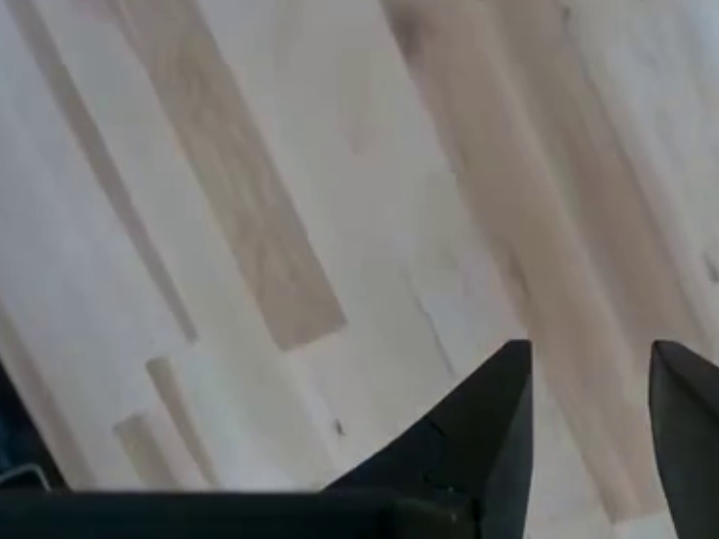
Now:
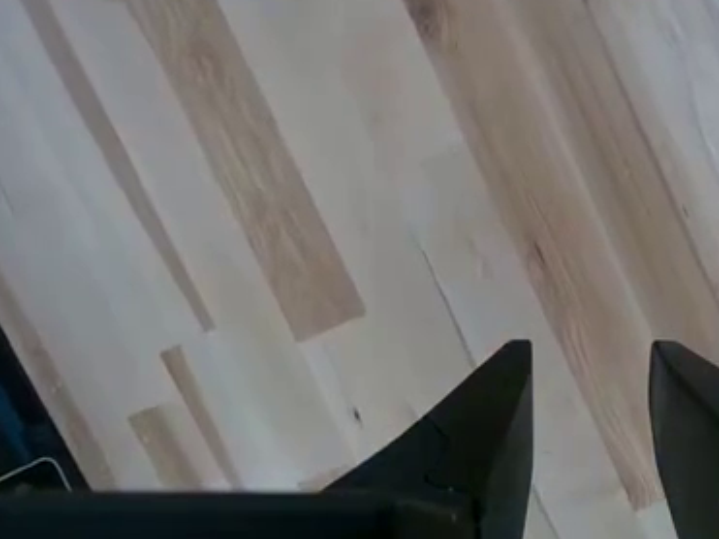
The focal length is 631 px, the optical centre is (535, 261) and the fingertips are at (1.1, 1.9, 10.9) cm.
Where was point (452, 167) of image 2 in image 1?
[435, 186]
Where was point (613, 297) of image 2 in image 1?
[591, 314]
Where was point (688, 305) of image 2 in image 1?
[666, 322]
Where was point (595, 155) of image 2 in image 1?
[574, 174]
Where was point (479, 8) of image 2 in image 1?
[460, 29]
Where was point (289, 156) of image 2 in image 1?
[278, 175]
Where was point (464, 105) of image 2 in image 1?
[446, 125]
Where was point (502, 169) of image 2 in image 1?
[483, 188]
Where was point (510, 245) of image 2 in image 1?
[491, 263]
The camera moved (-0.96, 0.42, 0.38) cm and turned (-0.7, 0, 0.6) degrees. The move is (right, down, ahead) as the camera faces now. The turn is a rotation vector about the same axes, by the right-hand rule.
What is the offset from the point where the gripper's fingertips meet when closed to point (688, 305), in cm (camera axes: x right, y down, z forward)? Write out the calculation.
Same point in image 1: (666, 322)
Lens distortion: small
With the camera's turn undone = (666, 322) rotated by (0.7, 0, -0.6) degrees = (666, 313)
Parallax in x = 666 - 688 = -22 px
Pixels from centre = 666 - 535 = 131 px
Depth = (focal length · move right - pixels from centre · move ahead) / parallax = (631 · (-0.96) - 131 · 0.38) / (-22) = (-605.76 - 49.78) / (-22) = -655.54 / (-22) = 29.8 cm
Right of the camera = (x - centre x) · depth / focal length = (688 - 535) · 29.8 / 631 = 7.2 cm
Down from the camera = (y - centre y) · depth / focal length = (305 - 261) · 29.8 / 631 = 2.1 cm
Offset = (right, down, depth) - fingertips = (7.2, 2.1, 29.8) - (1.1, 1.9, 10.9) = (6.1, 0.2, 18.9) cm
If I closed now, would that point be between the fingertips? no
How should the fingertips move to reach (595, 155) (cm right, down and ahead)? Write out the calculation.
Same point in image 1: (574, 174)
Lens distortion: small
With the camera's turn undone = (574, 174) rotated by (0.7, 0, -0.6) degrees = (573, 166)
Parallax in x = 573 - 595 = -22 px
Pixels from centre = 573 - 535 = 38 px
Depth = (focal length · move right - pixels from centre · move ahead) / parallax = (631 · (-0.96) - 38 · 0.38) / (-22) = (-605.76 - 14.44) / (-22) = -620.2 / (-22) = 28.2 cm
Right of the camera = (x - centre x) · depth / focal length = (595 - 535) · 28.2 / 631 = 2.7 cm
Down from the camera = (y - centre y) · depth / focal length = (155 - 261) · 28.2 / 631 = -4.7 cm
Offset = (right, down, depth) - fingertips = (2.7, -4.7, 28.2) - (1.1, 1.9, 10.9) = (1.6, -6.6, 17.3) cm
If I closed now, would that point be between the fingertips? no
